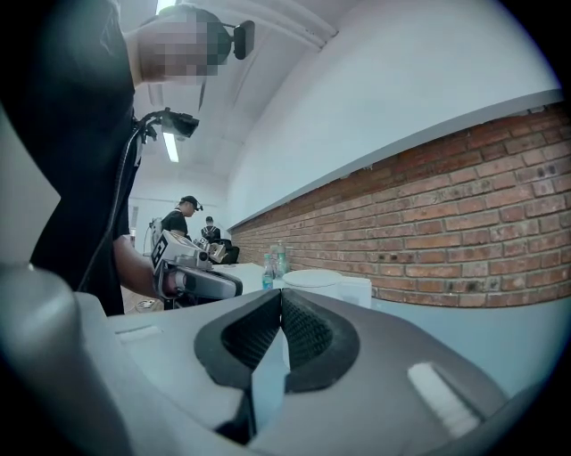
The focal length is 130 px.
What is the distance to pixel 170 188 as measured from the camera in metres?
2.935

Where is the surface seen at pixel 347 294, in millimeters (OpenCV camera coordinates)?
(118, 131, 217)

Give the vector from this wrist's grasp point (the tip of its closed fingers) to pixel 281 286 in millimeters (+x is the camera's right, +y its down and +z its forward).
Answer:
(-4, 354, 714)

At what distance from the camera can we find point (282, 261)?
1.009m

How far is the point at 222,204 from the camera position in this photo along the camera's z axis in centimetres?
366.1

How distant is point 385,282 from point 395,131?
0.657 meters

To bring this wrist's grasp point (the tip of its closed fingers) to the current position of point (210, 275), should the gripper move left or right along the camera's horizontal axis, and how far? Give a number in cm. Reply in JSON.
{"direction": "left", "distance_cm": 9.1}

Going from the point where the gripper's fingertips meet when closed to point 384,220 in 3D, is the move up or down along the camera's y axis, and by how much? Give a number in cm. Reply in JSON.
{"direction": "up", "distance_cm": 6.7}

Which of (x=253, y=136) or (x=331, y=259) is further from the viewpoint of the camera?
(x=253, y=136)

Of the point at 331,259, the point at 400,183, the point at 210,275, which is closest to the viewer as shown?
the point at 210,275

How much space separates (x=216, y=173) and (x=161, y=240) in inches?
164.78

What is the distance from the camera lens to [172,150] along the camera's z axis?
2.002 metres

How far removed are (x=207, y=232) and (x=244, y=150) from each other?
183.7 cm

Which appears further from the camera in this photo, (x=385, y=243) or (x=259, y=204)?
(x=259, y=204)

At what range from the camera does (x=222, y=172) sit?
11.895ft

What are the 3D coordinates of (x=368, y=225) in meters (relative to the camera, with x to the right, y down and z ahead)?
(0.432, 0.013, 0.621)

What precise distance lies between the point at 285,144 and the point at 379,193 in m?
0.883

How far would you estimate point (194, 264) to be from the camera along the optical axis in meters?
0.204

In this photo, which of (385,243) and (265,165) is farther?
(265,165)

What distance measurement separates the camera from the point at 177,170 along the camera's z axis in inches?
120.35

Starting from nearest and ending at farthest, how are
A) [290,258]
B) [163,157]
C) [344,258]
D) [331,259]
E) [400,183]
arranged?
[400,183] < [344,258] < [331,259] < [290,258] < [163,157]

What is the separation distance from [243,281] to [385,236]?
37.86 inches

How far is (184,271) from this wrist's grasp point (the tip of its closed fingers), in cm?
14.1

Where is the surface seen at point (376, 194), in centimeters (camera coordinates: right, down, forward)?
(46.6, -14.3, 58.5)

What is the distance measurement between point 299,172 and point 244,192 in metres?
1.384

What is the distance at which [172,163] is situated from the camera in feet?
9.748

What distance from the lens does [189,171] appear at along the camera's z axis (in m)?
3.238
